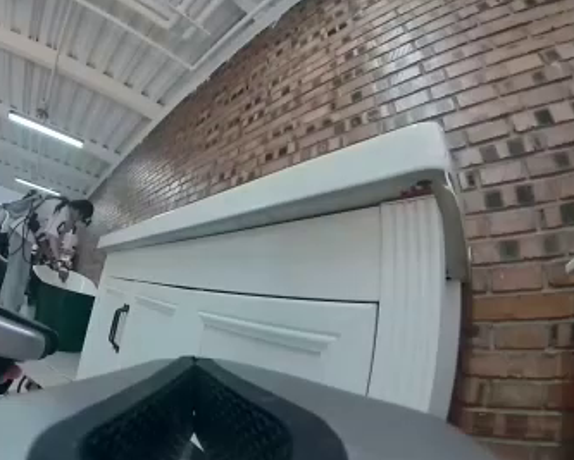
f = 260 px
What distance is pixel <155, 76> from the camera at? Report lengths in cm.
That's 225.9 centimetres.
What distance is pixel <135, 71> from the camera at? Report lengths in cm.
That's 216.9 centimetres.
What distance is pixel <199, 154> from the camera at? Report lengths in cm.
That's 156.7 centimetres.
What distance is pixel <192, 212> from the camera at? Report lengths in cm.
That's 41.5 centimetres.
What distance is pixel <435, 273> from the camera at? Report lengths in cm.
That's 21.5 centimetres.
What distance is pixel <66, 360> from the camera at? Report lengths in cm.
That's 119.0 centimetres.
